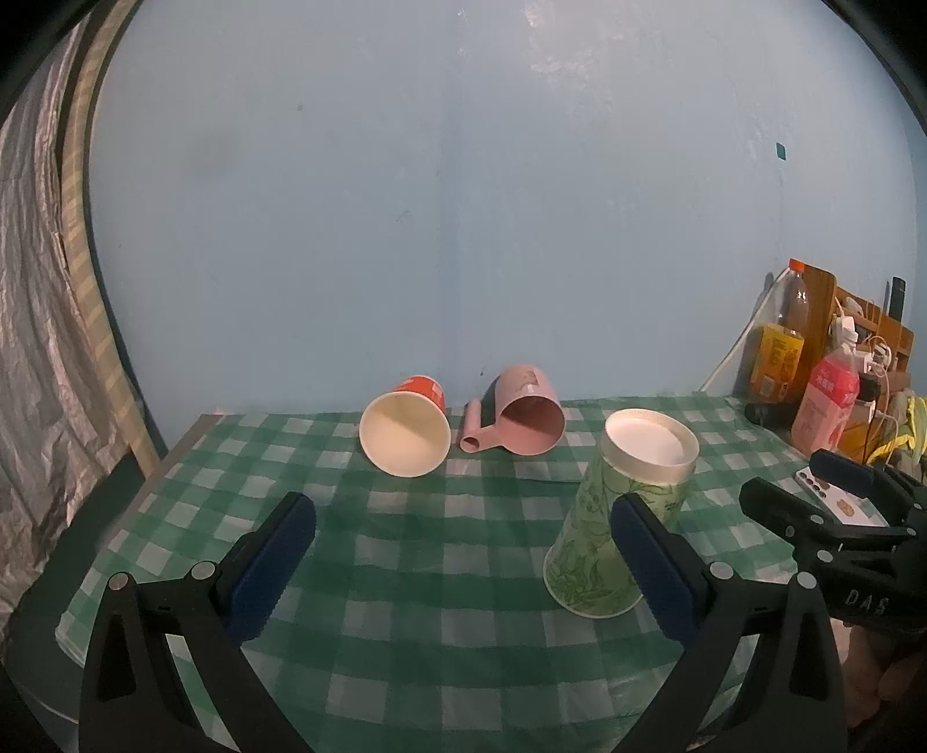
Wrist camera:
Which edge of the photo, right or left, is the green paper cup near <648, 453> nearer to? Format: JSON
Answer: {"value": "right"}
In a depth image where larger numbers mean farther from the camera, which would have the larger value, the pink handled mug or the green paper cup near <648, 453>? Format: JSON
Answer: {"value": "the pink handled mug"}
To approach the green paper cup near <648, 453> from the side away from the red paper cup near <404, 432>, do I come in from the left or right, in the camera view? Format: JSON
Answer: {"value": "right"}
Would the green paper cup near <648, 453> need a longer hook than the pink handled mug to pull it in to the camera? Format: JSON
Answer: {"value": "no"}
